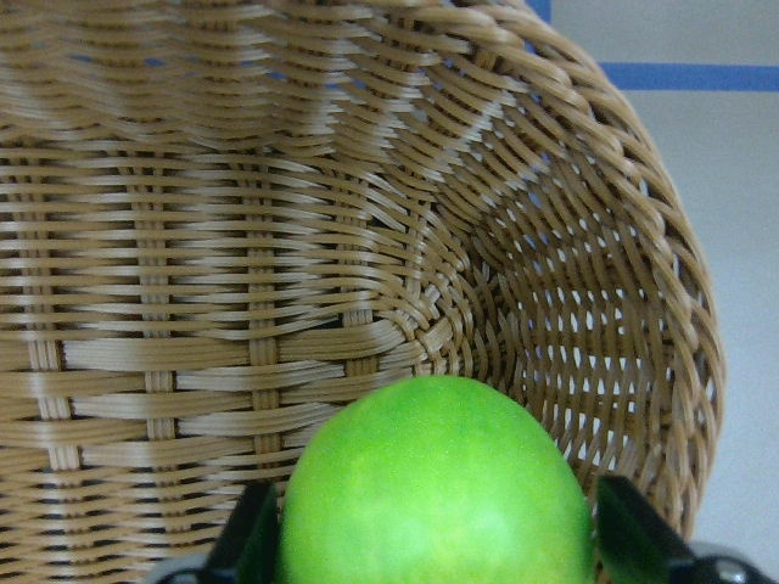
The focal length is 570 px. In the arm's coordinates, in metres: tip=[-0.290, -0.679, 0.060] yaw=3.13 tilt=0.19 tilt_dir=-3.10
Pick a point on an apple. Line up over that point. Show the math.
Apple: at (431, 483)
Going straight down, the gripper lands at: (433, 495)
Gap right in the image ≈ -0.006 m
Gap up in the image ≈ 0.015 m
Image right, in the arm's axes = (cos(yaw), sin(yaw)) = (cos(3.13), sin(3.13)) = (-1.000, 0.012)
Image up, in the arm's axes = (-sin(yaw), cos(yaw)) = (-0.012, -1.000)
Move = gap right × image right + gap up × image up = -0.006 × (-1.000, 0.012) + 0.015 × (-0.012, -1.000) = (0.006, -0.015) m
Target = tip + move = (-0.290, -0.679) + (0.006, -0.015) = (-0.284, -0.694) m
Distance to move = √(0.006² + (-0.015)²) = 0.016 m
Lined up before the move (within 0.02 m)? 0.016 < 0.02, so yes
